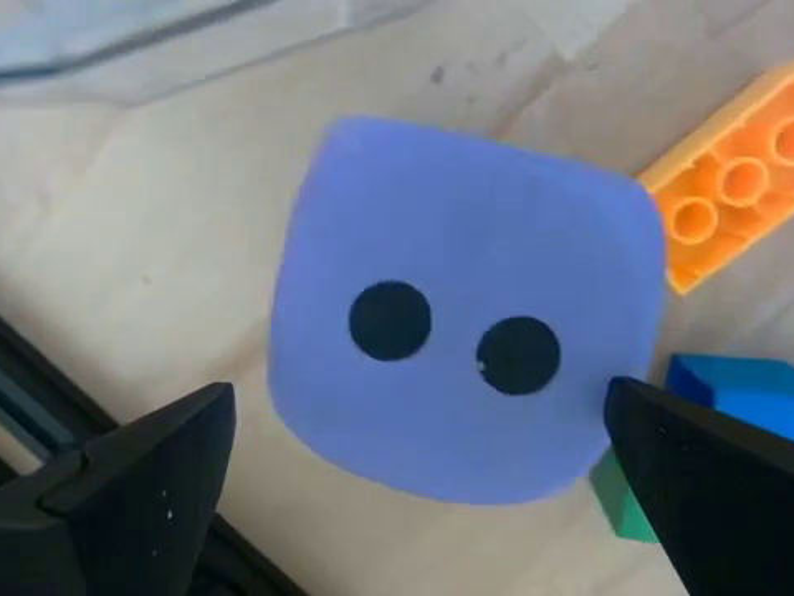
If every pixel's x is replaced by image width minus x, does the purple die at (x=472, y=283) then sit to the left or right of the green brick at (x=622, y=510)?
right
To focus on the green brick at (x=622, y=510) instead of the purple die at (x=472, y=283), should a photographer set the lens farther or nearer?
farther
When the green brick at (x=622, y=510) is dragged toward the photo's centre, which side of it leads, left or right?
left
